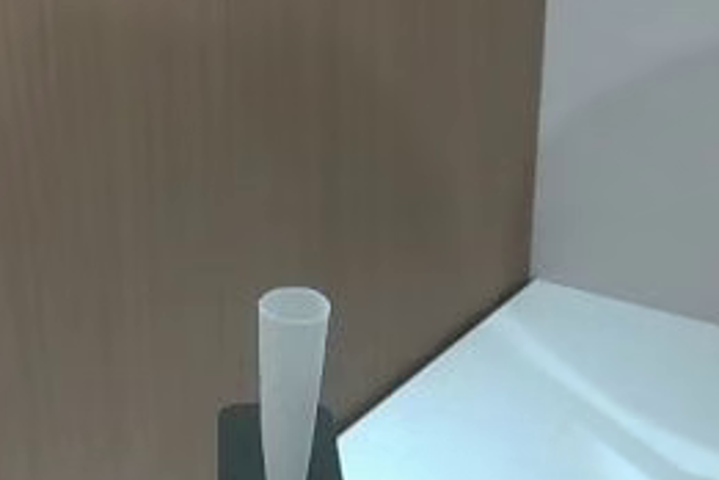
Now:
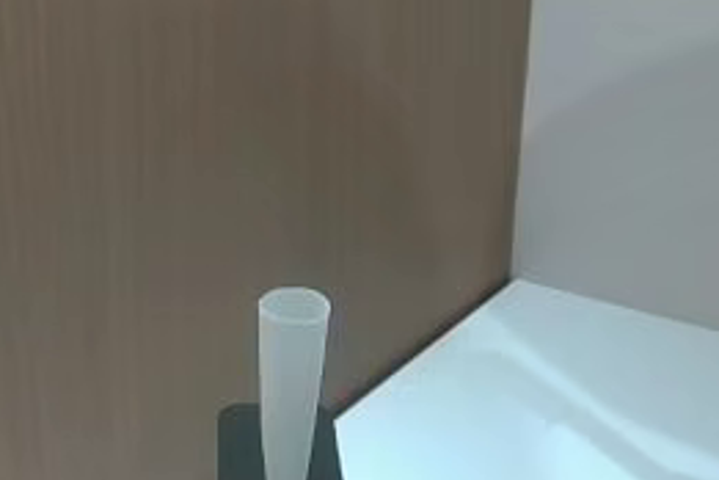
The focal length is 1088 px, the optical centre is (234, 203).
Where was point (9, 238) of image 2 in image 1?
[24, 258]
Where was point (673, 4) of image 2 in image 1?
[688, 3]
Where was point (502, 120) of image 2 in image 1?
[518, 120]
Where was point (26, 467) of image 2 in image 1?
[45, 479]
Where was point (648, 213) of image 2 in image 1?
[666, 212]
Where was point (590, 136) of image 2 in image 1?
[607, 135]
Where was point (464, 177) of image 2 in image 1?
[479, 179]
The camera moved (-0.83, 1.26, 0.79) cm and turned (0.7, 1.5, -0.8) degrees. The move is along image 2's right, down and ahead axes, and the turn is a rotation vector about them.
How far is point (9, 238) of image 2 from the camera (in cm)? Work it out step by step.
Same point in image 1: (24, 258)
Lens distortion: small
With the camera's turn undone = (24, 258) rotated by (-0.7, -1.5, 0.8) degrees = (-7, 269)
Disparity in y = 269 - 238 = 31 px
Pixels from centre = 269 - 203 = 66 px
Depth = (focal length · move down - pixels from centre · move ahead) / disparity = (1088 · 1.26 - 66 · 0.79) / 31 = (1370.88 - 52.14) / 31 = 1318.74 / 31 = 42.5 cm
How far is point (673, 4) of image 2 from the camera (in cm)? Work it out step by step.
Same point in image 1: (688, 3)
Lens distortion: small
With the camera's turn undone = (688, 3) rotated by (-0.7, -1.5, 0.8) degrees = (657, 25)
Disparity in y = 25 - 4 = 21 px
Pixels from centre = 25 - 203 = -178 px
Depth = (focal length · move down - pixels from centre · move ahead) / disparity = (1088 · 1.26 - (-178) · 0.79) / 21 = (1370.88 - (-140.62)) / 21 = 1511.5 / 21 = 72.0 cm
